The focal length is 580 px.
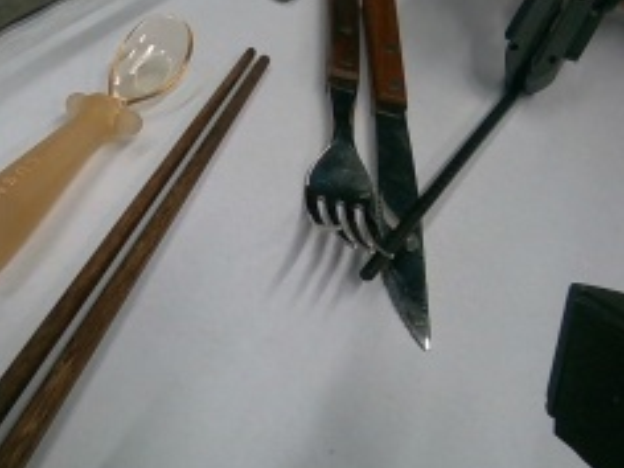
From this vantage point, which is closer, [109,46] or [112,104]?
[112,104]

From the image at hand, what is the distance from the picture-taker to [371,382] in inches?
6.11

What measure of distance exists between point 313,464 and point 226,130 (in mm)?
122

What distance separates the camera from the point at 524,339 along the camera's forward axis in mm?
181

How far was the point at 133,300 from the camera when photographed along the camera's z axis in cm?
15.1

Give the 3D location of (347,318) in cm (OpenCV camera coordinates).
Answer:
(1.0, 2.4, 16.7)

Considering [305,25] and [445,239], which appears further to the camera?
[305,25]

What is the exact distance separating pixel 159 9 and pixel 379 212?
0.14 metres

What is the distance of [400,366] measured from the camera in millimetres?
161

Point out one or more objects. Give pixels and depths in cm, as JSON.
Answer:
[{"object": "fork", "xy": [342, 146], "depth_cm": 21.4}, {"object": "knife", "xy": [400, 199], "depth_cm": 20.3}, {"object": "small spoon", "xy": [43, 173], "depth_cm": 15.5}]

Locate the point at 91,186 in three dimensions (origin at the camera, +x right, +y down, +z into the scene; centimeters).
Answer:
(-6.9, -1.5, 17.3)

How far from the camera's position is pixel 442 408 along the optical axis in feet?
0.51

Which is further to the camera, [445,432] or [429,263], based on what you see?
[429,263]

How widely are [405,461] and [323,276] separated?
0.188 ft

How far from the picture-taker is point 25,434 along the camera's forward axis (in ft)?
0.38

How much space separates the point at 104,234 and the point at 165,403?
0.06 meters

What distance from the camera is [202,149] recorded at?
0.20 metres

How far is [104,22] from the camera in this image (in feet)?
0.78
